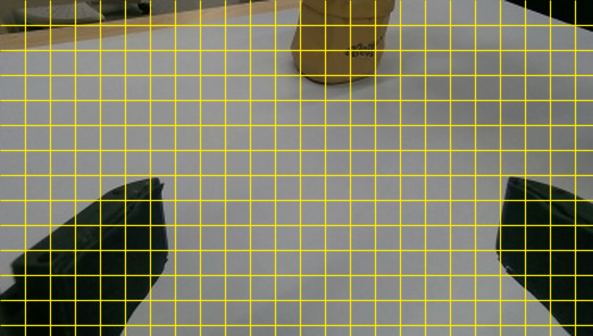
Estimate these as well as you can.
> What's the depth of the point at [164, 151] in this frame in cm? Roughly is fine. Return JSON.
{"value_cm": 23}
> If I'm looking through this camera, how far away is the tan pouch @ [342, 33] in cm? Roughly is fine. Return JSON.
{"value_cm": 28}
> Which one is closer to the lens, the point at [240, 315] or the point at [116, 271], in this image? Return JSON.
{"value": "point at [116, 271]"}
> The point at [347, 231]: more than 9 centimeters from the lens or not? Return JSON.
{"value": true}
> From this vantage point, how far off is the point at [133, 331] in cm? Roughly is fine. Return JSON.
{"value_cm": 14}
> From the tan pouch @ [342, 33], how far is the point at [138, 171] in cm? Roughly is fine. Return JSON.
{"value_cm": 19}
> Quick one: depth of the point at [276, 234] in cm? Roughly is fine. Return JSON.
{"value_cm": 19}
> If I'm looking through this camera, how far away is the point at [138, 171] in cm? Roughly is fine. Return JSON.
{"value_cm": 21}
